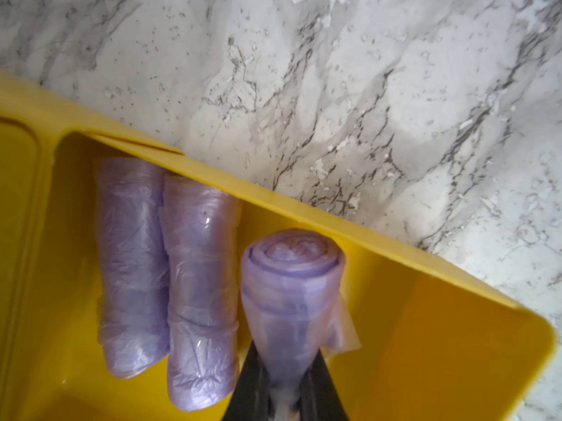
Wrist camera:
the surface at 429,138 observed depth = 0.12 meters.
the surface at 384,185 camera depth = 0.13 meters.
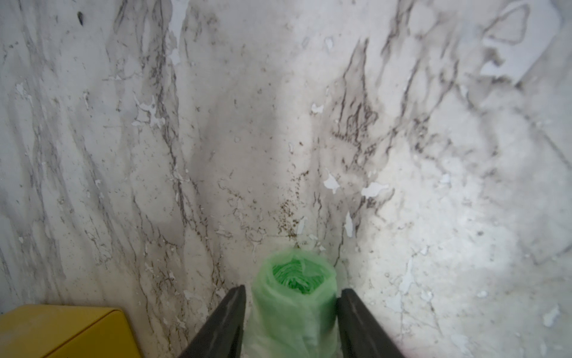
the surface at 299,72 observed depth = 0.10 meters.
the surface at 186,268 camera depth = 0.16 meters.
